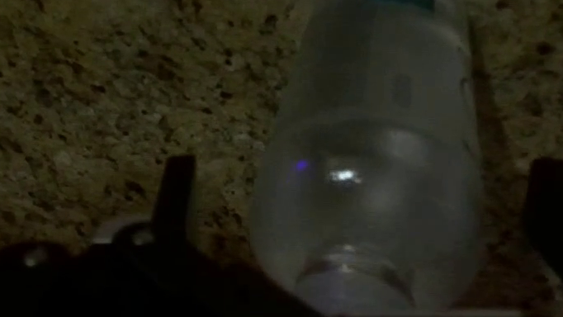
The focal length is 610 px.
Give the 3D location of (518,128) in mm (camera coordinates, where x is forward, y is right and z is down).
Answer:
(268, 103, -14)

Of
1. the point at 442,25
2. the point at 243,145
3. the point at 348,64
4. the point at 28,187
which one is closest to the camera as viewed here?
the point at 348,64

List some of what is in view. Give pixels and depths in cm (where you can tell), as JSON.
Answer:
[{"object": "clear bottle", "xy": [374, 130]}, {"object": "table", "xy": [51, 49], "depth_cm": 29.2}]

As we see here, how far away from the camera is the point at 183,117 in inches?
12.00

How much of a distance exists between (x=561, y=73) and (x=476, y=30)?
39 millimetres

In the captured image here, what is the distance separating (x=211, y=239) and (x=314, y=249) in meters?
0.227

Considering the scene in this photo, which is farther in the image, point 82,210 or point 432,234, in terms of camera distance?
point 82,210

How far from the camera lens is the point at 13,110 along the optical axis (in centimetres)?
32.7

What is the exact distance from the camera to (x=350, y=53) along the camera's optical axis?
0.181 m

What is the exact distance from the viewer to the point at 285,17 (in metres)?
0.254

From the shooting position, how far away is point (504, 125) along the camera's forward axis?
269 millimetres

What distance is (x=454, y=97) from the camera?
0.176 m

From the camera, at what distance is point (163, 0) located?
260 millimetres

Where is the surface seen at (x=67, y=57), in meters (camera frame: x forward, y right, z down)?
(0.294, -0.107, -0.050)

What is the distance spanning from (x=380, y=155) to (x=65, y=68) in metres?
0.205

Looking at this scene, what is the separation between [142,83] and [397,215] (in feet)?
0.605

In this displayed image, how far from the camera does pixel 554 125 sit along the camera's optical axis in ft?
0.863

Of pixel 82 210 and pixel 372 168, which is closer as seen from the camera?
pixel 372 168
